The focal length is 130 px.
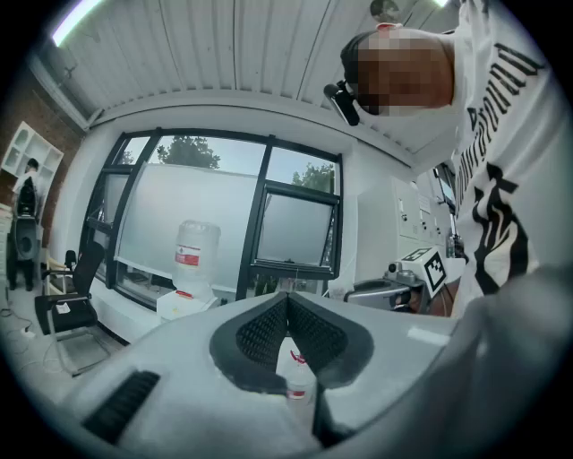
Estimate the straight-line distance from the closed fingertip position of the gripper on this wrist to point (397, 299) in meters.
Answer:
0.183

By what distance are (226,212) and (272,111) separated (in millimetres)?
1250

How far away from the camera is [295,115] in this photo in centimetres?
126.9

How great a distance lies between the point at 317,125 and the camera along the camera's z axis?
1.359 m

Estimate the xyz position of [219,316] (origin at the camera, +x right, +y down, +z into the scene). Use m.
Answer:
(-0.037, 0.050, 0.064)

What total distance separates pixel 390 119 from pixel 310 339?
2238mm

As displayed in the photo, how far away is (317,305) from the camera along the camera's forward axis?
0.082m

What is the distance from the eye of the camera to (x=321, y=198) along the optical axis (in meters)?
1.465

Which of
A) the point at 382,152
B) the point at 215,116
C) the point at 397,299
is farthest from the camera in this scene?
the point at 382,152

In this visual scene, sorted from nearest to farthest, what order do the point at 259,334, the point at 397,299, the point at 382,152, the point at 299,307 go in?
the point at 259,334
the point at 299,307
the point at 397,299
the point at 382,152

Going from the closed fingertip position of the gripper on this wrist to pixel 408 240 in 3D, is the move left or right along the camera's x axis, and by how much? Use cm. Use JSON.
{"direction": "right", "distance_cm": 83.6}

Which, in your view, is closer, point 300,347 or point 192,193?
point 300,347

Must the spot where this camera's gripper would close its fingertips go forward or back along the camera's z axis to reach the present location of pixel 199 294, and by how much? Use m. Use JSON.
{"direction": "forward", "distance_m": 0.552}

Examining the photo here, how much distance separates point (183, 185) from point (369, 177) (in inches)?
83.16

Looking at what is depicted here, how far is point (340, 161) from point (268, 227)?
4.228ft

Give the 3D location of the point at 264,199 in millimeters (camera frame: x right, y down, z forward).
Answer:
(-220, -281, 1355)

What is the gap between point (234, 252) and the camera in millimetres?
1279

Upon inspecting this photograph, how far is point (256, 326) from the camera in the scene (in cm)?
6.4

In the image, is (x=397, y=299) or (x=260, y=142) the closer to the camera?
(x=397, y=299)

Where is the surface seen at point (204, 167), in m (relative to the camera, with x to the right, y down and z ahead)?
(-0.957, -0.702, 1.375)

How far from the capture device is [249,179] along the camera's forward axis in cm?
142.9

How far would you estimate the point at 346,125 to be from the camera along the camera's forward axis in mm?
1365

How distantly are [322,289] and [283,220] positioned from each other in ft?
3.085

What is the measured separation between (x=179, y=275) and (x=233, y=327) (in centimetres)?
86.6

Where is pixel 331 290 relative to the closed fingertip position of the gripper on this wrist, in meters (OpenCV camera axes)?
(0.067, 0.051, 0.093)

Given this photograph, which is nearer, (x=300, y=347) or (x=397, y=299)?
(x=300, y=347)

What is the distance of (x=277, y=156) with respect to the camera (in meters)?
1.593
